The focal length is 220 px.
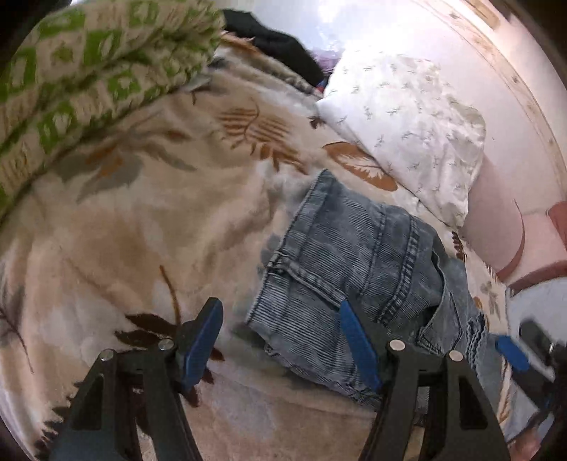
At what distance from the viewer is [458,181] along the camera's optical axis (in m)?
0.304

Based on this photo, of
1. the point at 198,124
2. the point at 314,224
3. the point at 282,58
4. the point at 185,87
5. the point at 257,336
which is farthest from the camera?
the point at 282,58

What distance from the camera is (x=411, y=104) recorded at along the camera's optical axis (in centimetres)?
27.6

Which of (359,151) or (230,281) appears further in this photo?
(359,151)

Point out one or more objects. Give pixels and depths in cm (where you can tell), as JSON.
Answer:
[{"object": "white patterned pillow", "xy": [407, 131], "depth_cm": 29.1}, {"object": "green-patterned cushion", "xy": [88, 78]}, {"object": "pale wall", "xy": [442, 42]}, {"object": "folded denim pants", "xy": [368, 269], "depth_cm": 14.4}, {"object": "bed", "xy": [141, 220], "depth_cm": 12.4}, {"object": "leaf-print bedspread", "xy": [124, 227], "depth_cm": 11.3}]

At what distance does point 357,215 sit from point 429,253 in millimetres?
82

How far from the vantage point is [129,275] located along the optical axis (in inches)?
4.19

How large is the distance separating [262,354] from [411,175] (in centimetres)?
37.7

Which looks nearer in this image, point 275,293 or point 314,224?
point 275,293

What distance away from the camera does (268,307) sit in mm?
103

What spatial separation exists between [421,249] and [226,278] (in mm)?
164

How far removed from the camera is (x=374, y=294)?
0.138 m

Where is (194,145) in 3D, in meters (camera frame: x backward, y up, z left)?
(-0.185, 0.095, 0.084)

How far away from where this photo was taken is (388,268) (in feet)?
0.483

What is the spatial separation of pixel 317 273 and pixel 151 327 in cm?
10.4

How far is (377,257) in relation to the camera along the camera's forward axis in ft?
0.490

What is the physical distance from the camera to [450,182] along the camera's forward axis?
305 mm

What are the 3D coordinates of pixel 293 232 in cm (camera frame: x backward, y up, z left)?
(-14.1, 0.7, -0.9)
